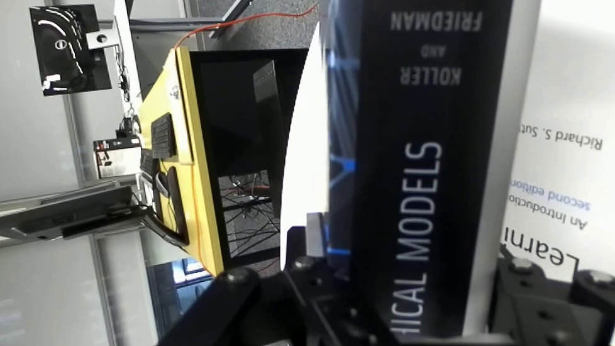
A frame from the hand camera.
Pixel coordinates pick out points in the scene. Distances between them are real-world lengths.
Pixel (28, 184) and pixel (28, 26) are 116 cm apart.
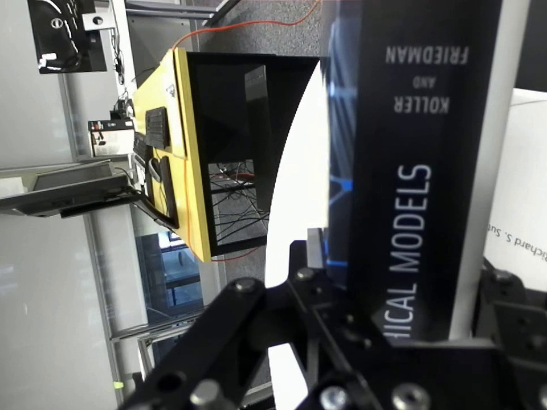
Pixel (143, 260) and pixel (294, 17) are 276 cm apart.
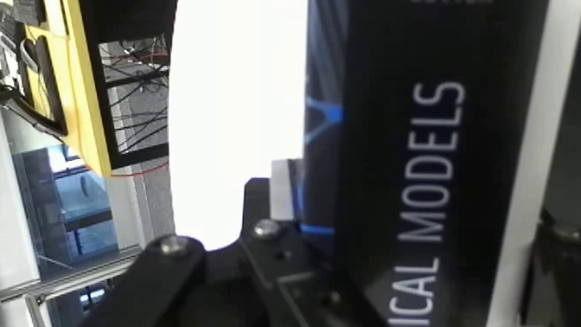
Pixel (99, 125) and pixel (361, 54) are 123 cm apart.
